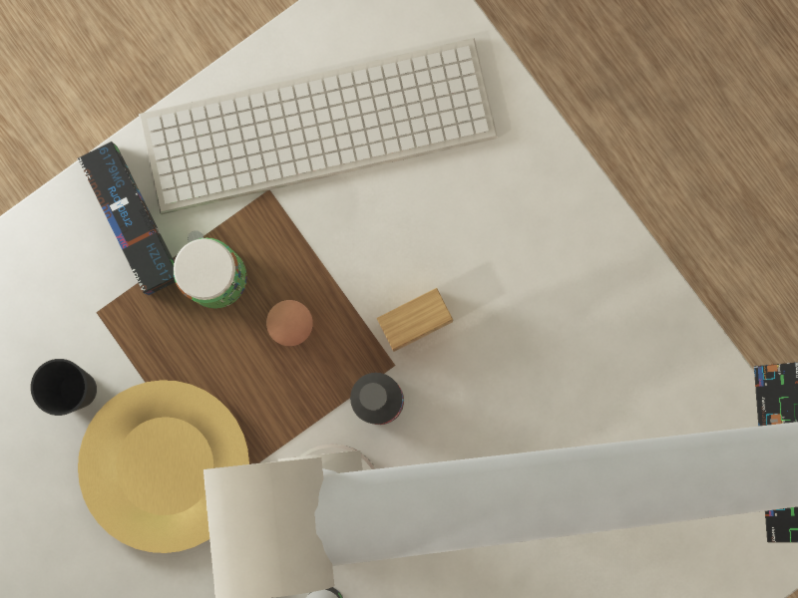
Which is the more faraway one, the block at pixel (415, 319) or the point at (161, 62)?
The point at (161, 62).
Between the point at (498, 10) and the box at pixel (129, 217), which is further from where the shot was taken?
The point at (498, 10).
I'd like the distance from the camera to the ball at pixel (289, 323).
2.04 meters.
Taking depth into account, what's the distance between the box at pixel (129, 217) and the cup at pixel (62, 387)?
0.23 meters.
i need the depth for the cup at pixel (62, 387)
2.10 meters.
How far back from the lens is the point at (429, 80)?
2.11 meters.
